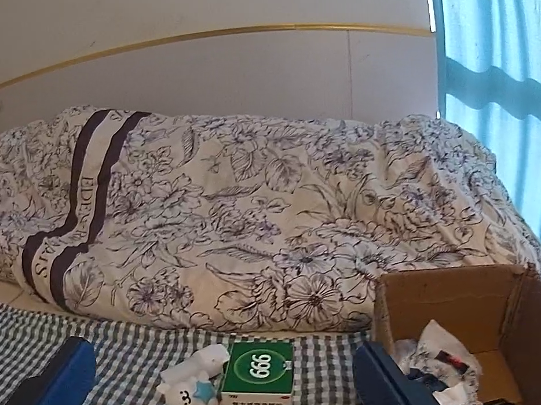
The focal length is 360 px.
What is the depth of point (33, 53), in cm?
130.3
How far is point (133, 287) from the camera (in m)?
0.598
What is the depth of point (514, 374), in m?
0.344
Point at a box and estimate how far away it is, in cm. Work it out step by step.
Position in the image: (256, 389)
Endpoints: (220, 389), (292, 389)
Apparent span = 292 − 220 = 72 px
True span ≈ 7.6 cm
Depth = focal length × true span ÷ apparent span = 360 × 7.6 ÷ 72 = 38.0 cm
